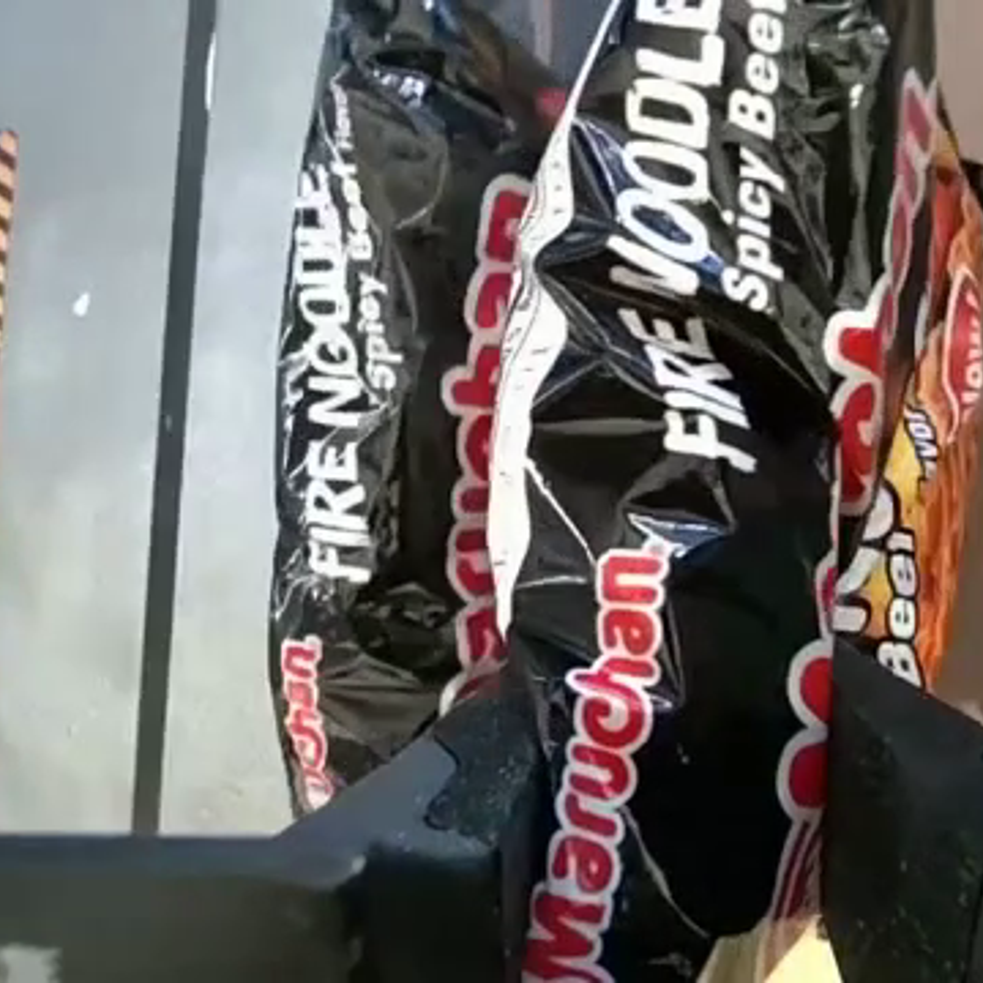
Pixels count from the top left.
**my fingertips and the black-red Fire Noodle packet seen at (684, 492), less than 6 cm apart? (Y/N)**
Y

